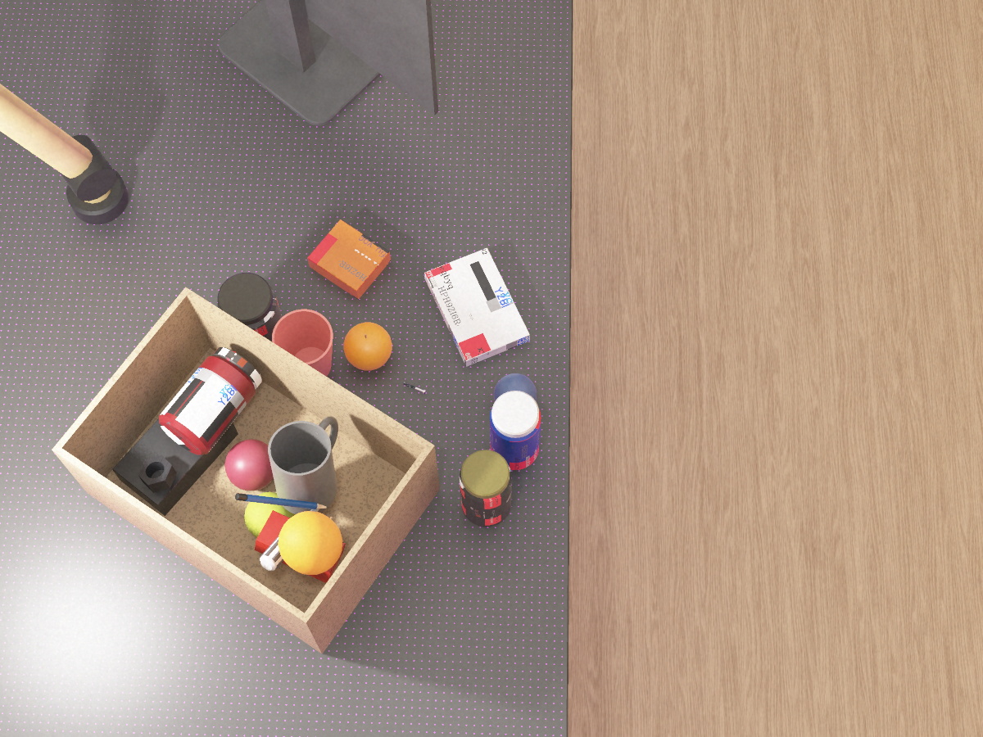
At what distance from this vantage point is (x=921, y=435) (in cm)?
275.3

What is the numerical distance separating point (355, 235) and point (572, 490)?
2.601ft

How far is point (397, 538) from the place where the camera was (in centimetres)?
194.6

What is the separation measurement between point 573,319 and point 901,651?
822 mm

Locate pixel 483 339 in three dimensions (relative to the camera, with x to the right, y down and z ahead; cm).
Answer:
(-1.0, -3.9, 206.5)

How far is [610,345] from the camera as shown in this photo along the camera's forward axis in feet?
9.265

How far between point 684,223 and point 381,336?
3.448ft

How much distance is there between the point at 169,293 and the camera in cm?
211.7

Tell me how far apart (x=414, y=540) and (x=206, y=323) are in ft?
1.272

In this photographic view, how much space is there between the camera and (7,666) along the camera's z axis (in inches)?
75.68

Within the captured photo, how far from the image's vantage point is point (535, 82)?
7.358 ft

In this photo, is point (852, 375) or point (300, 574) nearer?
point (300, 574)

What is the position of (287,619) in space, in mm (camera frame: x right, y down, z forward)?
(-244, 300, 1842)

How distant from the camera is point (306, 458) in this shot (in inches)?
76.79

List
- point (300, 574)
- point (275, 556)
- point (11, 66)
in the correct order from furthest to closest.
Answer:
1. point (11, 66)
2. point (300, 574)
3. point (275, 556)

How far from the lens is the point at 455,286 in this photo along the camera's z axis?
209.5 centimetres

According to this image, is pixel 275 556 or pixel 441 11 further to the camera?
pixel 441 11
